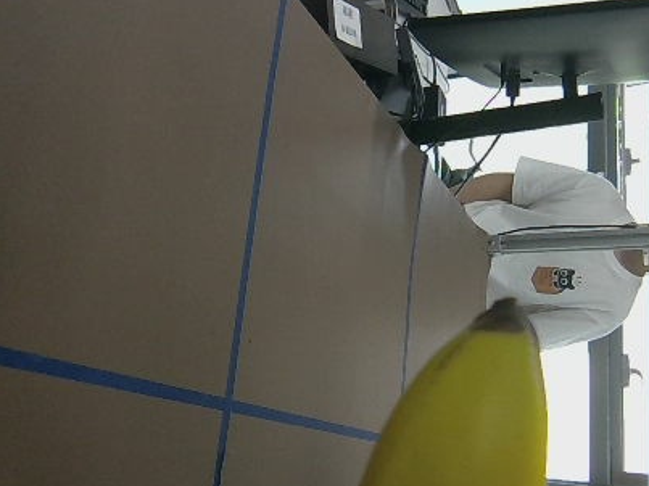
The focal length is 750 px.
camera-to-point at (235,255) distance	62 cm
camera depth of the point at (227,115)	62 cm
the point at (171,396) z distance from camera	54 cm
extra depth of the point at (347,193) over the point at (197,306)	26 cm
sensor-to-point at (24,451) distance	42 cm
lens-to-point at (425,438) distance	18 cm
